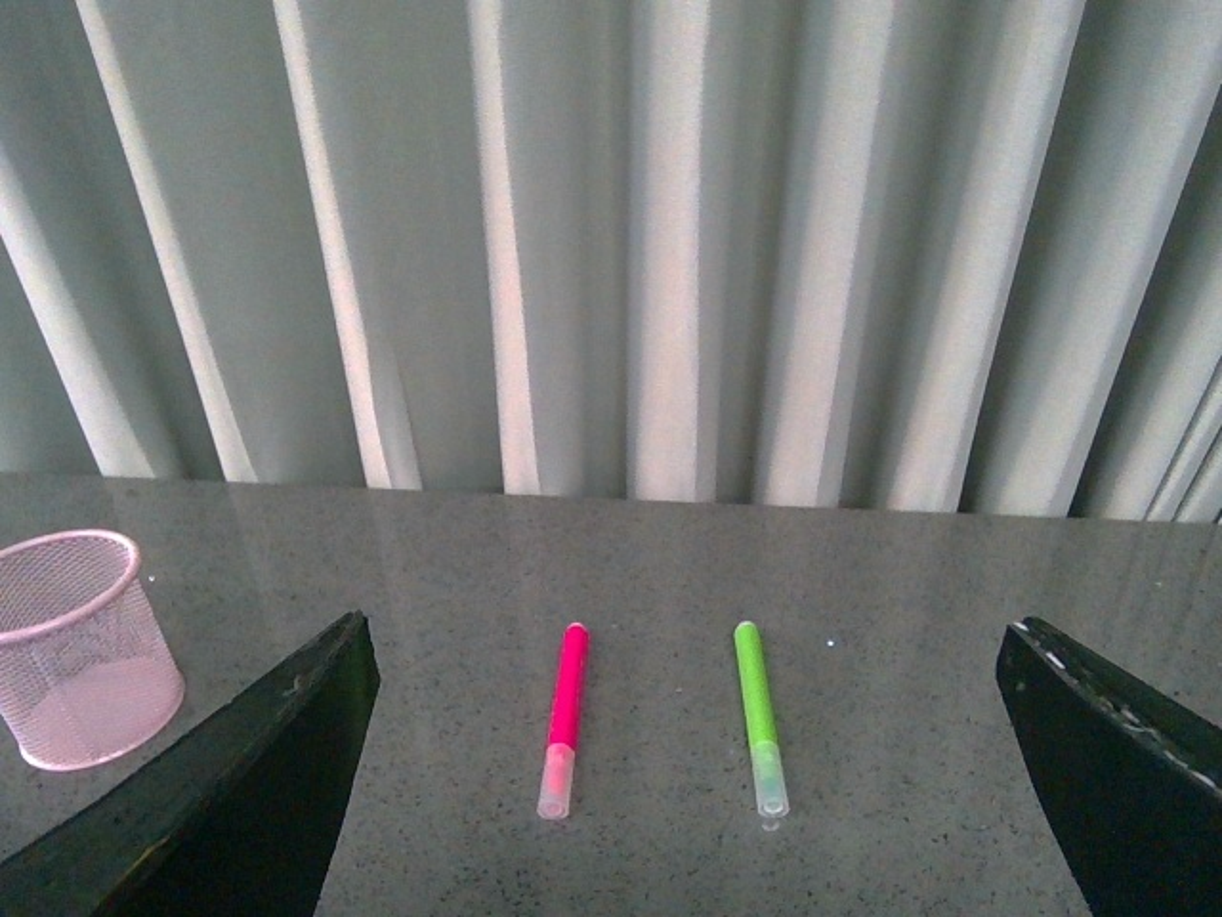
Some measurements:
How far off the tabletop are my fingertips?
26.8 cm
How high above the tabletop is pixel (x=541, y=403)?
8.9 cm
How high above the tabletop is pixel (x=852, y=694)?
0.0 cm
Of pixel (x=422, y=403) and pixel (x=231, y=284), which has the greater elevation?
Pixel (x=231, y=284)
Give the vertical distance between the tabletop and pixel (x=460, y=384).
9.0 cm
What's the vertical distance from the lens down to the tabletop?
33.5 cm
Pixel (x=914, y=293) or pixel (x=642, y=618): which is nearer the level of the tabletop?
Pixel (x=642, y=618)
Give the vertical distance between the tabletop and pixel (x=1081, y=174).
26.9 cm
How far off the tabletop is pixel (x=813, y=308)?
17.5 cm
